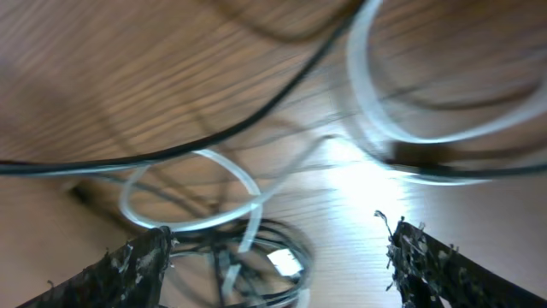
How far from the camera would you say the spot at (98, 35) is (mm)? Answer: Around 177 mm
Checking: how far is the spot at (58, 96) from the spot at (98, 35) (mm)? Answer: Around 77 mm
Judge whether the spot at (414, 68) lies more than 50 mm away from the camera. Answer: Yes
